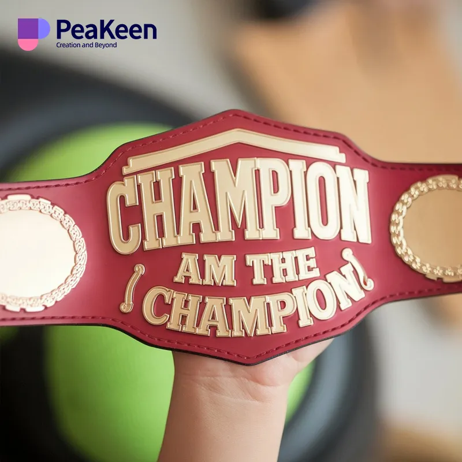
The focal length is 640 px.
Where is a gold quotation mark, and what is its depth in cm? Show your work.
Pixel: (131, 289)
Endpoints: (123, 312), (140, 263)
Size in the image = √((140 - 123)² + (312 - 263)²) = 52 px
Actual size ≈ 2.6 cm
Distance = focal length × actual size / size in the image = 640 × 2.6 / 52 = 32.0 cm
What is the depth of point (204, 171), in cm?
32.0
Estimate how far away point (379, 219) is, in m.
0.329
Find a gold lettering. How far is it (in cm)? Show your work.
Pixel: (194, 205)
Endpoints: (191, 163), (194, 242)
Size in the image = √((194 - 191)² + (242 - 163)²) = 79 px
Actual size ≈ 4.0 cm
Distance = focal length × actual size / size in the image = 640 × 4.0 / 79 = 32.4 cm
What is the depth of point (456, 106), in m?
0.347
